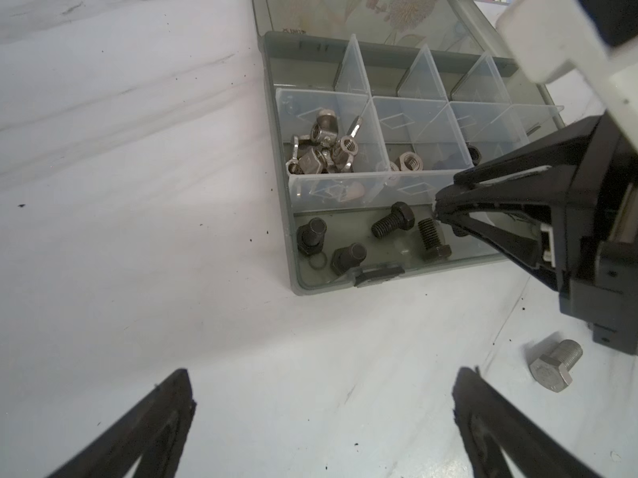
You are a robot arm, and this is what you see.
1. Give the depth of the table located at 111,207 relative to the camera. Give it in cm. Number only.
19.5
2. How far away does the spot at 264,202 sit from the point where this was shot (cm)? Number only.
22.2
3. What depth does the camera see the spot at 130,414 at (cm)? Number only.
7.4
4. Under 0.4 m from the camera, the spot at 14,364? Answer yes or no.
yes
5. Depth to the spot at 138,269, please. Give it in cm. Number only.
18.7
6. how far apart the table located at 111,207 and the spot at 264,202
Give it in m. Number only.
0.108
